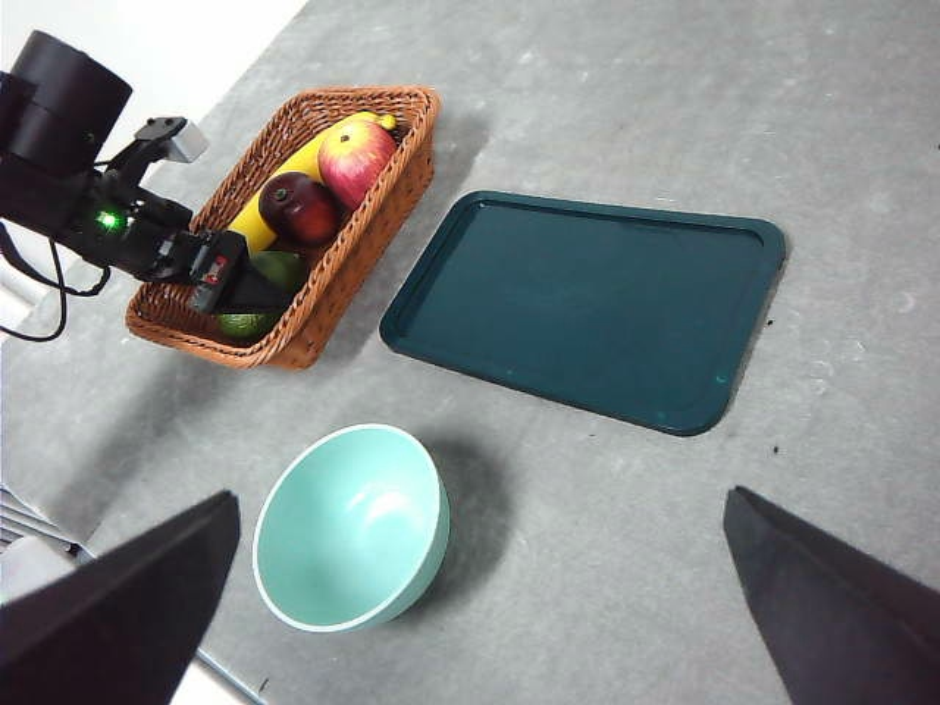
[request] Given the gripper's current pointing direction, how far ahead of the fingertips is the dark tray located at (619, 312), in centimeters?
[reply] 32.3 cm
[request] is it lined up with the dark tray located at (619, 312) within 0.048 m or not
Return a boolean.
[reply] false
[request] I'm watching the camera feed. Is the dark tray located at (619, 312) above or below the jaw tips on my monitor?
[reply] above
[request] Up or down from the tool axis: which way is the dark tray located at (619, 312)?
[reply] down
